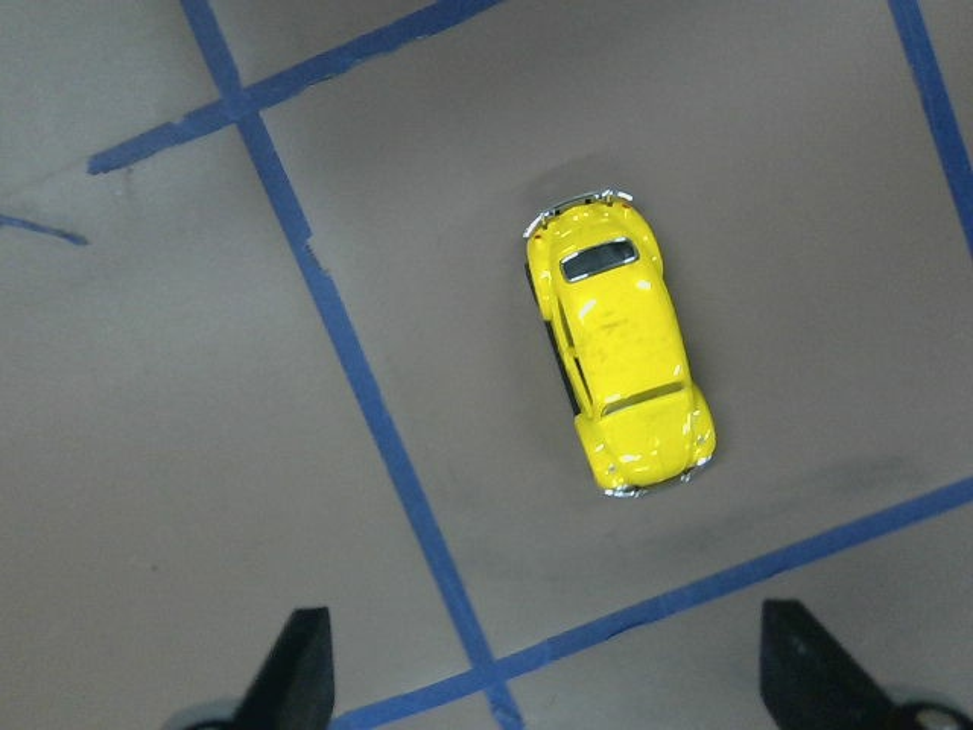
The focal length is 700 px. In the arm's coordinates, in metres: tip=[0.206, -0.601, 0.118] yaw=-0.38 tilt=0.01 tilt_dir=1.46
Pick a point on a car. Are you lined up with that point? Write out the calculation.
Car: at (622, 367)
Spot straight below the gripper: (522, 485)
Gap right in the picture ≈ 0.034 m
Gap up in the picture ≈ 0.050 m
Picture right, in the arm's axes = (cos(yaw), sin(yaw)) = (cos(-0.38), sin(-0.38)) = (0.929, -0.371)
Picture up, in the arm's axes = (-sin(yaw), cos(yaw)) = (0.371, 0.929)
Move = gap right × picture right + gap up × picture up = 0.034 × (0.929, -0.371) + 0.050 × (0.371, 0.929) = (0.050, 0.034) m
New position = tip + move = (0.206, -0.601) + (0.050, 0.034) = (0.256, -0.567) m
Length of the move = √(0.050² + 0.034²) = 0.060 m
Lined up (within 0.02 m)? 0.060 ≥ 0.02, so no
